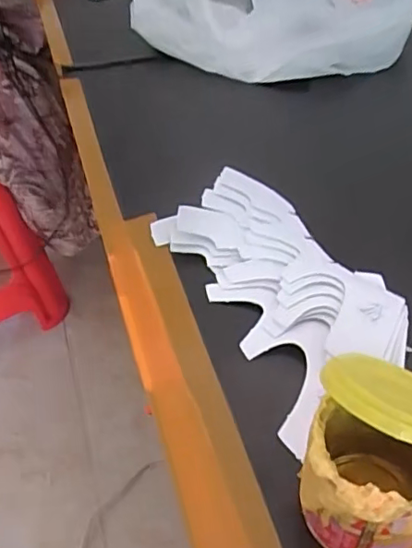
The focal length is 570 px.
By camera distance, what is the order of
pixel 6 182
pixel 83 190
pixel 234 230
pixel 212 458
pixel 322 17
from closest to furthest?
1. pixel 212 458
2. pixel 234 230
3. pixel 322 17
4. pixel 6 182
5. pixel 83 190

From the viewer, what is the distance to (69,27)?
84.5 centimetres

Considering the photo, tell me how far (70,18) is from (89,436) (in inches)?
29.32

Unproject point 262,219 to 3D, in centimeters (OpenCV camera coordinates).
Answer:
(4.6, -4.3, 45.9)

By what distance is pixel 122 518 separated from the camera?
99.7 centimetres

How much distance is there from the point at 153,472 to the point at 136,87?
0.69 metres

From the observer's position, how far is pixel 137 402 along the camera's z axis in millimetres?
1181

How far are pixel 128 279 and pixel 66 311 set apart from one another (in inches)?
37.76

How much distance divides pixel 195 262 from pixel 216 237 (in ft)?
0.08

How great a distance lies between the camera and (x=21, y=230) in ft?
4.08

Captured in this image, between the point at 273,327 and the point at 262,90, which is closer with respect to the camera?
the point at 273,327

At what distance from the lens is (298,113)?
69.6 cm

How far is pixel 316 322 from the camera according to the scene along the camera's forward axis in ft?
1.25

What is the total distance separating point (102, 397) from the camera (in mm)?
1187

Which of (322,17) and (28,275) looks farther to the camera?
(28,275)

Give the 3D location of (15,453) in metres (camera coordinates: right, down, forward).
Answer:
(-0.371, 0.353, 1.116)

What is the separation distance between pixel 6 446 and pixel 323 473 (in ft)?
3.36

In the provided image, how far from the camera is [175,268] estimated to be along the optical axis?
17.68 inches

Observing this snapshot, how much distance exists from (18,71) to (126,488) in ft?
2.54

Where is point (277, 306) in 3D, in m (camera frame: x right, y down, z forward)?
(0.051, 0.024, 0.397)

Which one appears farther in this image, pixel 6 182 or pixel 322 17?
pixel 6 182

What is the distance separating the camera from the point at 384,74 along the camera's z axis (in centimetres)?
67.0

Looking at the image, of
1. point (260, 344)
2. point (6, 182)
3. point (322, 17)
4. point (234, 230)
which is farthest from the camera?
point (6, 182)
